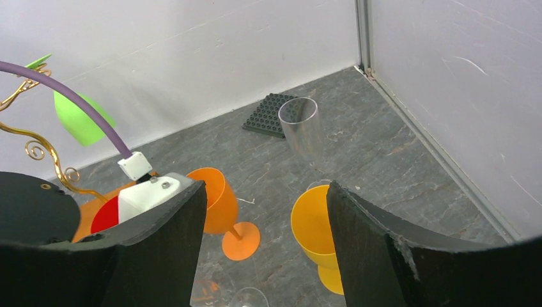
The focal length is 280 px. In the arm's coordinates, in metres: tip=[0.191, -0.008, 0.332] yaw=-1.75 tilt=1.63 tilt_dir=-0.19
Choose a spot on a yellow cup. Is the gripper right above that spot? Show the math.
Yellow cup: at (311, 227)
Spot straight below the gripper: below the image
Error right in the image ≈ -0.009 m
Error up in the image ≈ 0.079 m
Image right, in the arm's axes = (cos(yaw), sin(yaw)) = (cos(-1.75), sin(-1.75)) = (-0.178, -0.984)
Image up, in the arm's axes = (-sin(yaw), cos(yaw)) = (0.984, -0.178)
Move = error right · image right + error up · image up = -0.009 · (-0.178, -0.984) + 0.079 · (0.984, -0.178) = (0.079, -0.005) m
Target = tip + move = (0.191, -0.008) + (0.079, -0.005) = (0.270, -0.013) m
Length of the move = √(0.079² + (-0.005)²) = 0.079 m
Lined up (within 0.02 m)? 0.079 ≥ 0.02, so no
